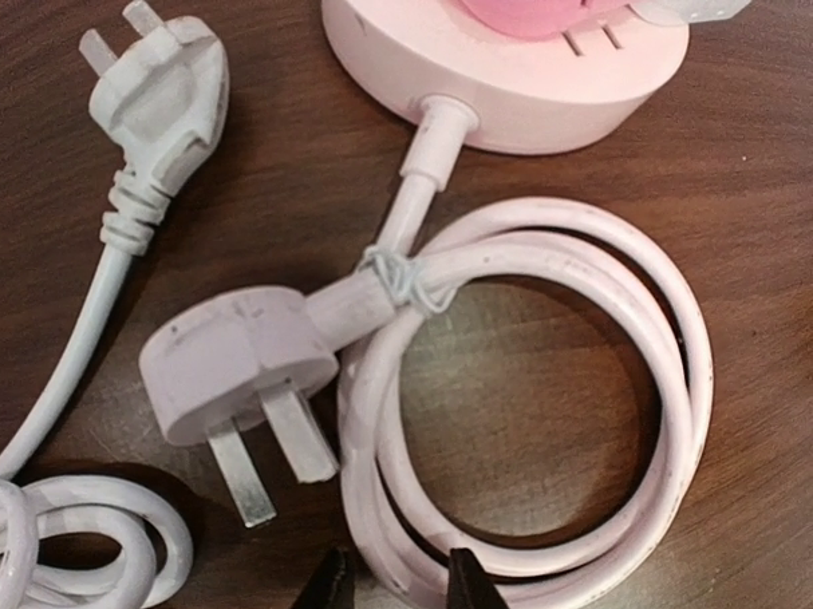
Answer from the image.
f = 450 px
Query: If someone accidentally deleted half the image and the white plug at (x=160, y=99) vanished, which half went, left or right?
Result: left
Query: When handing tools across in bottom-to-top image order, which of the metal prong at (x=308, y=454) or the white plug passes over first?
Result: the metal prong
Query: Suppose the metal prong and the pink socket block at (x=523, y=19) swapped spots. In the image, which side of the pink socket block at (x=523, y=19) would the metal prong then be on: left or right?
Result: right
Query: If the photo were rotated 360 degrees, which side would the white plug end up on, right or left?
Result: left
Query: To give the pink socket block at (x=523, y=19) more sideways clearance from the metal prong, which way should the pink socket block at (x=523, y=19) be slid in the image, right or left?
Result: right
Query: If you read the image row by row starting at the bottom edge, which of the white plug or the metal prong comes up first?
Result: the metal prong
